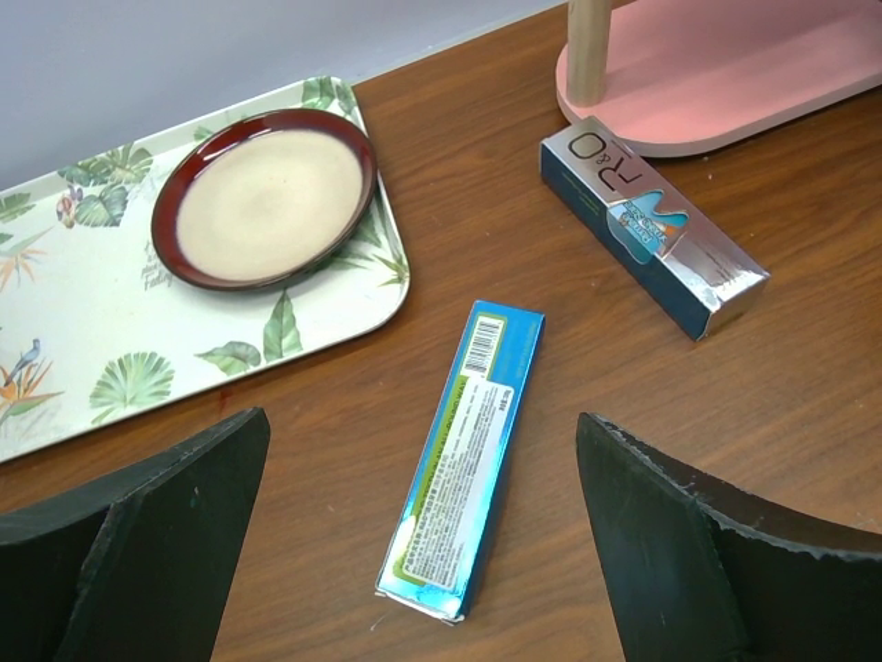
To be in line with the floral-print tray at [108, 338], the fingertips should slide 27.7 cm left.
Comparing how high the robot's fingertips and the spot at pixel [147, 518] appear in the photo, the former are higher.
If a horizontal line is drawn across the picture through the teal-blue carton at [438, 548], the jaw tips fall above it.
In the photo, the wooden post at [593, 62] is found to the right of the gripper.
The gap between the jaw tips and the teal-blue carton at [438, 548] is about 17.2 cm.
